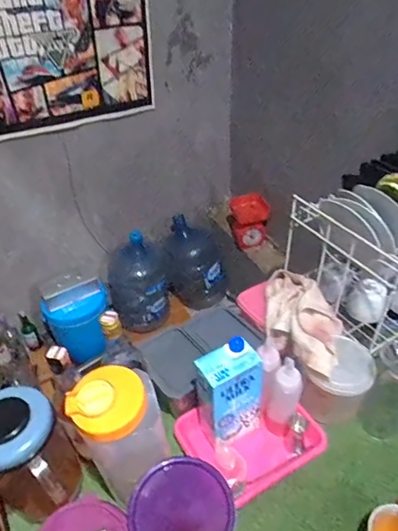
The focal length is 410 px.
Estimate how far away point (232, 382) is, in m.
0.66
